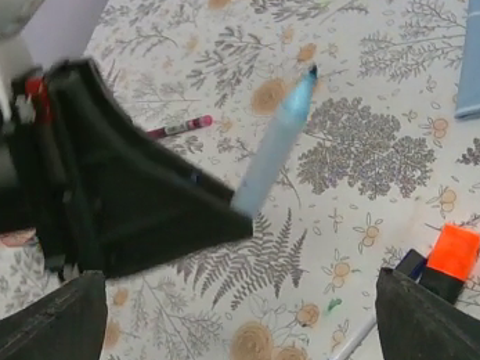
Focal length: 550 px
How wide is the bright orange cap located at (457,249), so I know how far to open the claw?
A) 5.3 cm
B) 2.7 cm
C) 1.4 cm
B
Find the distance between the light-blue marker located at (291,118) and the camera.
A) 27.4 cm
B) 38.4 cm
A
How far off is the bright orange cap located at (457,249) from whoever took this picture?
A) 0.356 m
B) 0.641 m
A
